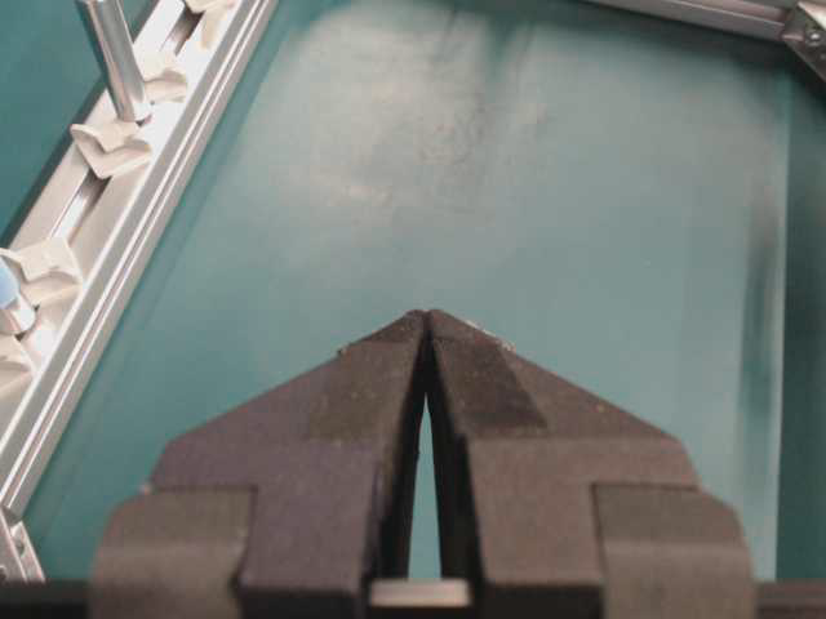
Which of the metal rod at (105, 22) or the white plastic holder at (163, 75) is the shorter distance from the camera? The metal rod
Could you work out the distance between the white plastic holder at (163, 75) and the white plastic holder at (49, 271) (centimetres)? 8cm
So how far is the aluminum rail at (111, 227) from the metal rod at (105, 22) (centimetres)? 6cm
